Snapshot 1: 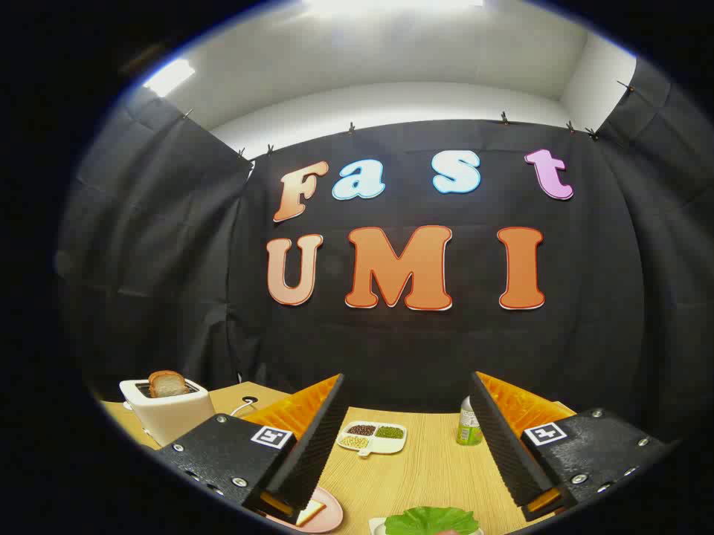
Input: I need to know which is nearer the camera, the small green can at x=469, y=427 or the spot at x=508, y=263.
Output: the small green can at x=469, y=427
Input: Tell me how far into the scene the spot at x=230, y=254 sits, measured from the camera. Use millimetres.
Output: 1183 mm
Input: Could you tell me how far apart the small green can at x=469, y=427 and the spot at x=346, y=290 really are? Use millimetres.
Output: 637 mm
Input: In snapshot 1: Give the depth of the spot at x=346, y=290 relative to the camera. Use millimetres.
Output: 868 mm
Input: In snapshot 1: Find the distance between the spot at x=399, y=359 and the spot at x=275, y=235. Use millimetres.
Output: 804 mm
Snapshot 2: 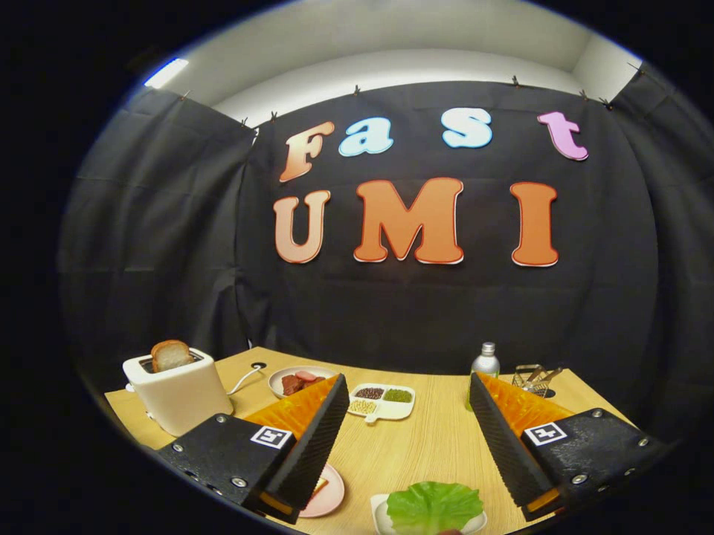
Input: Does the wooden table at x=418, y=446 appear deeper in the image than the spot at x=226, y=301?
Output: no
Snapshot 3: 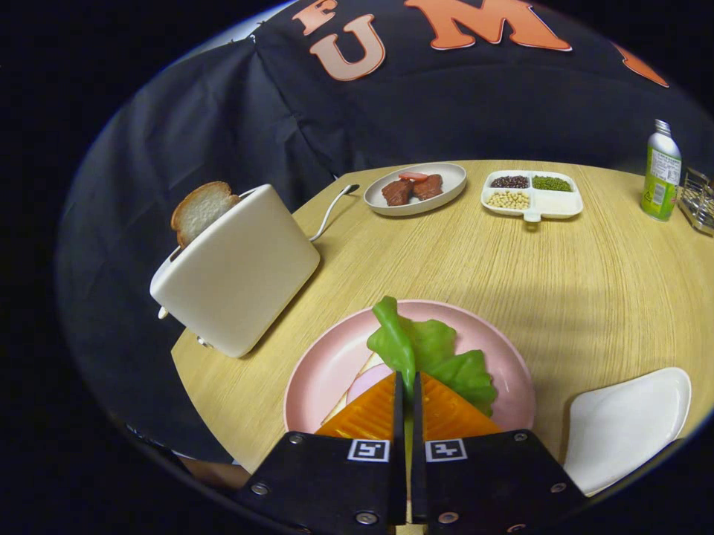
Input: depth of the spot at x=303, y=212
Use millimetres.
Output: 649 mm
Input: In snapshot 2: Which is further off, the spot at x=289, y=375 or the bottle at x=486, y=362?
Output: the spot at x=289, y=375
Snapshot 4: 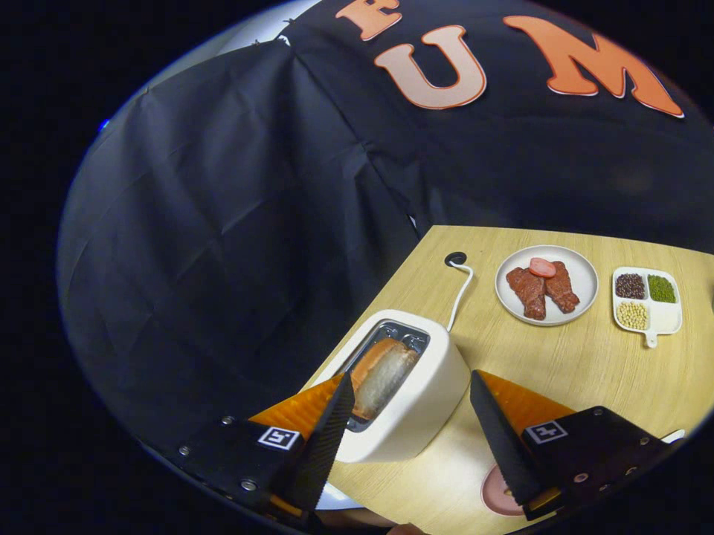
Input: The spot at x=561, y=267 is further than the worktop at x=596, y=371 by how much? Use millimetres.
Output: 157 mm
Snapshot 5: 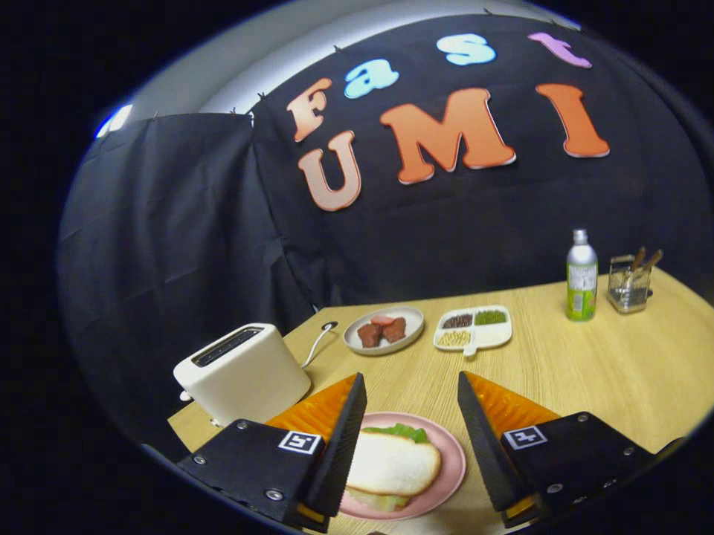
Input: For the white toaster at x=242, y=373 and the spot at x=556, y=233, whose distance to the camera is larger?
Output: the spot at x=556, y=233
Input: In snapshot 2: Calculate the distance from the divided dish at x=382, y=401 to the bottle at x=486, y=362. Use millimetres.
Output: 252 mm
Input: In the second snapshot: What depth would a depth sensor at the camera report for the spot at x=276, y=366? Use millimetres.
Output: 699 mm
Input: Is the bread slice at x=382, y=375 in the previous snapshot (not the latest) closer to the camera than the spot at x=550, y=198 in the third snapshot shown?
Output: yes
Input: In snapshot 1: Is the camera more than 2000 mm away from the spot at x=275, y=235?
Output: no
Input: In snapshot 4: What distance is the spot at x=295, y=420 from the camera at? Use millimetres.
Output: 85 mm
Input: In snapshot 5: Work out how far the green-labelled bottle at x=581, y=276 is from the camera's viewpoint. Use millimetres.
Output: 277 mm
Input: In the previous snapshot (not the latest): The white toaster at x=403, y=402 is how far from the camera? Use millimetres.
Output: 194 mm
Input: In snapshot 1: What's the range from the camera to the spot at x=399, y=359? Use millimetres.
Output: 741 mm
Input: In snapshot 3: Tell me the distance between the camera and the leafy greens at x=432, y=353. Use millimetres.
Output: 147 mm
